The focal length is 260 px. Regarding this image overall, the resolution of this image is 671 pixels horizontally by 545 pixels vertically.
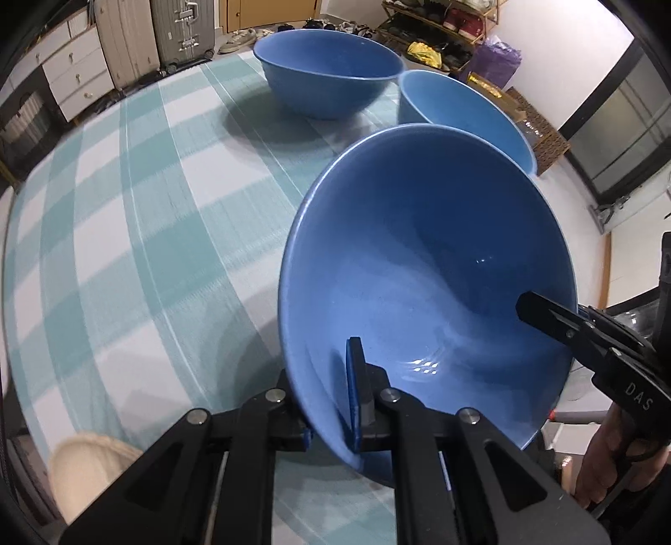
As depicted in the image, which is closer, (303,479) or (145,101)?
(303,479)

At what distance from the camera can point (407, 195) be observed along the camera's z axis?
13.0 centimetres

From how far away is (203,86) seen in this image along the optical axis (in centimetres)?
26.9

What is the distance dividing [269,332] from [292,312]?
0.109 metres

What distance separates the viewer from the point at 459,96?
23.2 centimetres

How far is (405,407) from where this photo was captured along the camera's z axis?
0.072 meters

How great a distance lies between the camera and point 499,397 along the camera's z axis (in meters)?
0.122

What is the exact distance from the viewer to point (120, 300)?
6.55 inches

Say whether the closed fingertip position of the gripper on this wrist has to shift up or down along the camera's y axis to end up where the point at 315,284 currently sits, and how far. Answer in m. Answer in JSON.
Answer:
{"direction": "up", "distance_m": 0.033}

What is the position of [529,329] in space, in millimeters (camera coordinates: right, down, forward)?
(127, 32, 130)

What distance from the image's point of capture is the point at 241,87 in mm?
275

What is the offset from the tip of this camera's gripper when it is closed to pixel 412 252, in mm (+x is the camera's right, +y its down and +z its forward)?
(49, -52, 22)

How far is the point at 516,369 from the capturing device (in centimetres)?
12.7

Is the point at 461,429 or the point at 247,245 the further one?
the point at 247,245

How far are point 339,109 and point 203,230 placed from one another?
0.592ft

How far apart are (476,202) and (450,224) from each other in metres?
0.022

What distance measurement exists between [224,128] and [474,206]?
0.271m

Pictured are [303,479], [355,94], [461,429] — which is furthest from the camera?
[355,94]

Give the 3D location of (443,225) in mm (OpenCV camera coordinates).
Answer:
(68, -33, 147)

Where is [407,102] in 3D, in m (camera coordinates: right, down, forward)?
(0.062, -0.148, 0.173)

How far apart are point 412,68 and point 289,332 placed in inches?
48.33

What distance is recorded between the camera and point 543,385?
0.348 ft

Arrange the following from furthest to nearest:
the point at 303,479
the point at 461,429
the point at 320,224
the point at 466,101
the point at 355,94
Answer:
the point at 466,101 > the point at 355,94 > the point at 303,479 > the point at 320,224 > the point at 461,429

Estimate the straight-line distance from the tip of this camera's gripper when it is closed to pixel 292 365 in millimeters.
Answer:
55

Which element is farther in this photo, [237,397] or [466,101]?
[466,101]

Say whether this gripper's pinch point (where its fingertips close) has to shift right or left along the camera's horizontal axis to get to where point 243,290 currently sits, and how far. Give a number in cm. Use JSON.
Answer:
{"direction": "left", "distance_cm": 6.9}

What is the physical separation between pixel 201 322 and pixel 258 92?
1.002 feet
